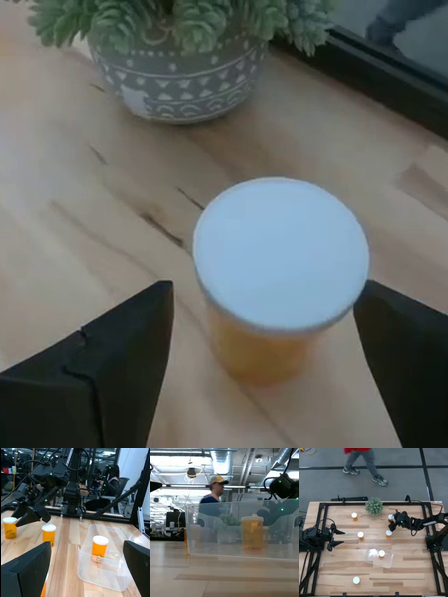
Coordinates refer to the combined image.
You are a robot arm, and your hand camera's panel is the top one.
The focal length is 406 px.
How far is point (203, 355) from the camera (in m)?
0.151
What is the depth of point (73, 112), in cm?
22.9
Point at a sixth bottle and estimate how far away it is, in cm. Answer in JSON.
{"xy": [281, 269], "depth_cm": 9.5}
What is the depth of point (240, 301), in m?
0.091
